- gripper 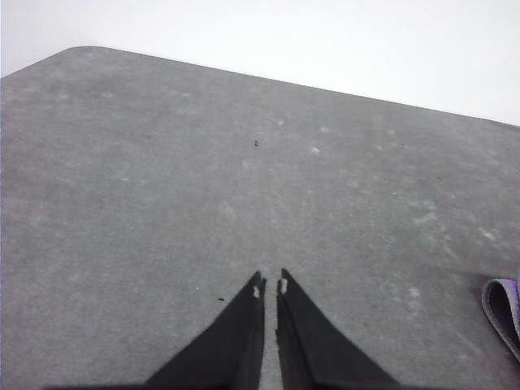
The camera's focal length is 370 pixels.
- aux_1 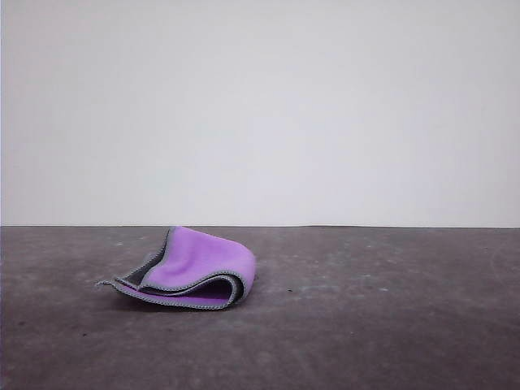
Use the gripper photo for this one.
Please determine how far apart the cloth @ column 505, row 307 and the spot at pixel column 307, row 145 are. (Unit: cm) 28.6 cm
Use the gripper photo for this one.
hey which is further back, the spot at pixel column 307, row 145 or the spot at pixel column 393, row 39 the spot at pixel column 393, row 39
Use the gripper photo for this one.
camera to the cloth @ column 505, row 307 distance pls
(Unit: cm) 28.5 cm
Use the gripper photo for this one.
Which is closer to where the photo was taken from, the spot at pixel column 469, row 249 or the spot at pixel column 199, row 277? the spot at pixel column 199, row 277
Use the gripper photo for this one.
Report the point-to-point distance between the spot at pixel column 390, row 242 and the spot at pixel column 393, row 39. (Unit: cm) 45.5 cm
